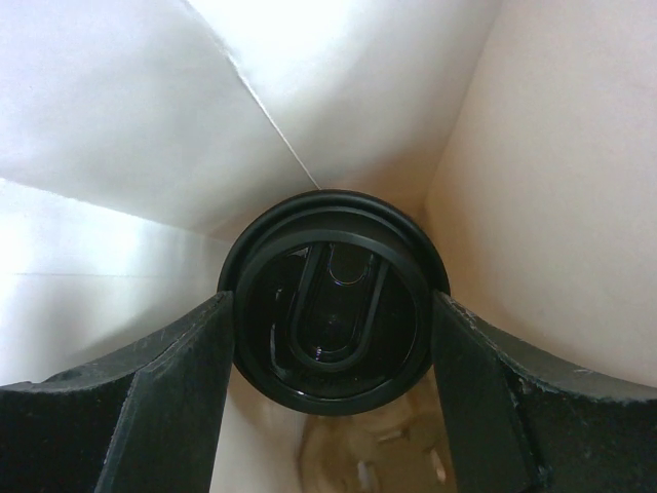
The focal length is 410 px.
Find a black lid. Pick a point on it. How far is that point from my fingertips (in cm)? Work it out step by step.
Where the fingertips would meet: pixel (332, 301), depth ≈ 14.9 cm
Black lid: pixel (332, 274), depth ≈ 15.2 cm
Ahead = object depth - fingertip depth = 15.2 - 14.9 = 0.3 cm
Right of the fingertips ≈ 0.0 cm
Down from the fingertips ≈ -1.0 cm
Distance = sqrt(ahead^2 + right^2 + down^2) = sqrt(0.3^2 + 0.0^2 + (-1.0)^2) = 1.0 cm
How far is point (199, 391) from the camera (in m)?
0.10
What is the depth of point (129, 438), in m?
0.07
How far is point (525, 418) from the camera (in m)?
0.07
